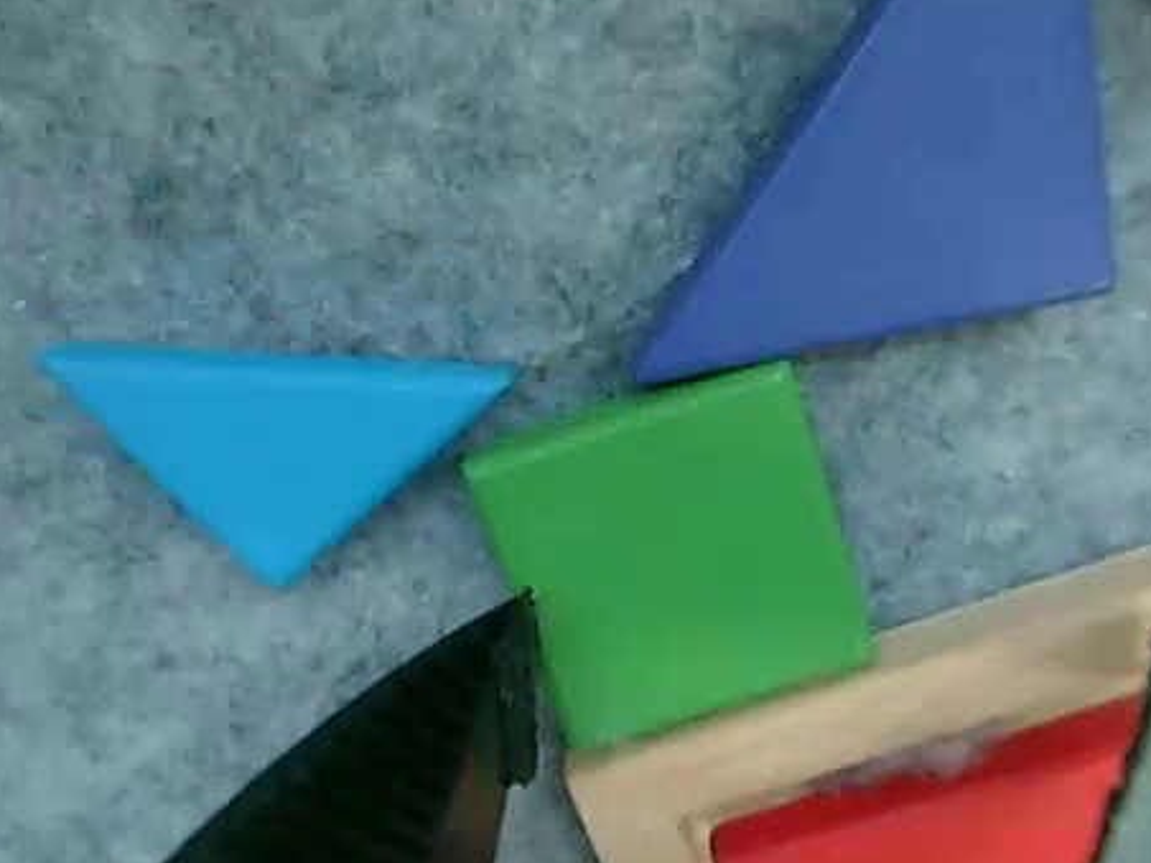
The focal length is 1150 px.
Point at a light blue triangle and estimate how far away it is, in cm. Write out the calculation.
Location: (281, 441)
Opposite edges: (266, 581), (278, 352)
Size in pixels = sqrt((278 - 266)**2 + (581 - 352)**2) = 229 px
True size ~ 2.4 cm
Distance from the camera = focal length * true size / size in pixels = 1150 * 2.4 / 229 = 12.1 cm
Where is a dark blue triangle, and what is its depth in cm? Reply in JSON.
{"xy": [928, 159], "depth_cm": 11.0}
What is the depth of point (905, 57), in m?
0.107
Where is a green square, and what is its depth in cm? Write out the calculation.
Location: (660, 553)
Opposite edges: (623, 400), (722, 711)
Size in pixels = sqrt((722 - 623)**2 + (711 - 400)**2) = 326 px
True size ~ 3.6 cm
Distance from the camera = focal length * true size / size in pixels = 1150 * 3.6 / 326 = 12.7 cm
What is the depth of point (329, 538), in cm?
12.1
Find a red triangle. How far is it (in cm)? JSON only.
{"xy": [953, 859], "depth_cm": 13.1}
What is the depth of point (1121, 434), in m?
0.126
